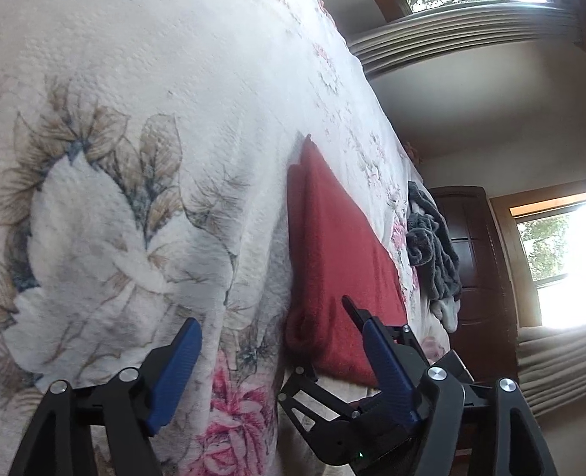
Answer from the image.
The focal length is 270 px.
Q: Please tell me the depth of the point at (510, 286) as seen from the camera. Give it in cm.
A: 117.8 centimetres.
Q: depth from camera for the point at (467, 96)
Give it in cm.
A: 143.7 centimetres.
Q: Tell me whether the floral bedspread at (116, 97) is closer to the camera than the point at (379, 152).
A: Yes.
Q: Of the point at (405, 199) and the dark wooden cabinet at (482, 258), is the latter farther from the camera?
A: Yes.
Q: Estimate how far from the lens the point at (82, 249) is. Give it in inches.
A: 3.4 inches.
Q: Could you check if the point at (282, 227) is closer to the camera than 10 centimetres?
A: No.
